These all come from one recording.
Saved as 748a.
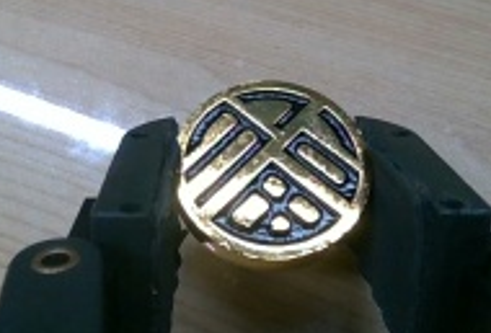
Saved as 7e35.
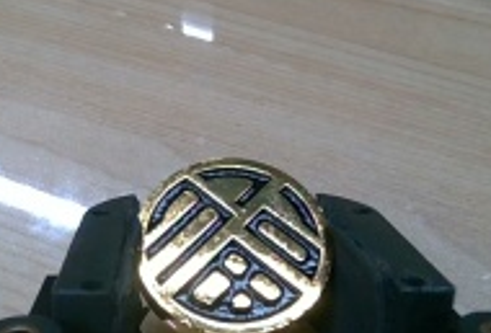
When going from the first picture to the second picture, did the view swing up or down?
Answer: up
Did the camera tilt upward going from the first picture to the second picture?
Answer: yes
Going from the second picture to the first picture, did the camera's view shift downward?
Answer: yes
